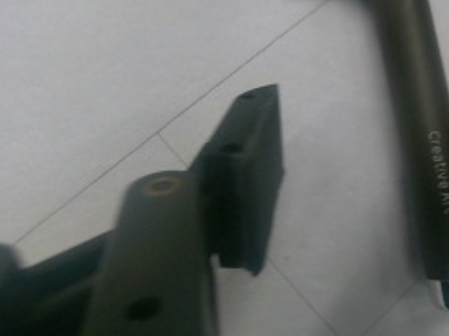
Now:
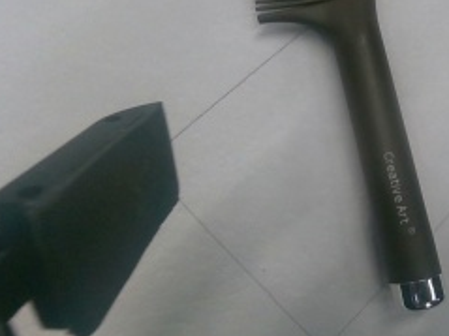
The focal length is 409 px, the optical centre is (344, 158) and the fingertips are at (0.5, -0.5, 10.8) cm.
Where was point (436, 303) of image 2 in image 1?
out of view
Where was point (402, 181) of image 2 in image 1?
out of view
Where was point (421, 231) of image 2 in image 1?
out of view
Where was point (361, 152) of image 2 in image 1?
[402, 130]
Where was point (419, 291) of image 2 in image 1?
out of view
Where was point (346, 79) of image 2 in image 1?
[388, 47]
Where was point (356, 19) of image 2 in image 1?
out of view
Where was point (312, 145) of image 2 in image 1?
[345, 120]
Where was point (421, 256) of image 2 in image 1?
out of view
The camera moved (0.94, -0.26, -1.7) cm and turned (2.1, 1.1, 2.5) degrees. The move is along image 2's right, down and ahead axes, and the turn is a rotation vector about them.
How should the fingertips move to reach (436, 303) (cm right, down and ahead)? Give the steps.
Match in image 1: out of view, so can't triangulate
Depth ≈ 13.8 cm
Right of the camera = (x - centre x) × depth / focal length = (436 - 344) × 13.8 / 409 = 3.1 cm
Down from the camera = (y - centre y) × depth / focal length = (303 - 158) × 13.8 / 409 = 4.9 cm
From the fingertips = (right, down, depth) - fingertips = (3.1, 4.9, 13.8) - (0.5, -0.5, 10.8) = (2.6, 5.4, 3.0) cm
Would closing now pinch that exact spot? no
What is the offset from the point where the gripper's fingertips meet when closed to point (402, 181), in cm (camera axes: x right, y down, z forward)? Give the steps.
Match in image 1: out of view, so can't triangulate
Depth ≈ 14.1 cm
Right of the camera = (x - centre x) × depth / focal length = (402 - 344) × 14.1 / 409 = 2.0 cm
Down from the camera = (y - centre y) × depth / focal length = (181 - 158) × 14.1 / 409 = 0.8 cm
From the fingertips = (right, down, depth) - fingertips = (2.0, 0.8, 14.1) - (0.5, -0.5, 10.8) = (1.5, 1.3, 3.3) cm
Would closing now pinch that exact spot? no
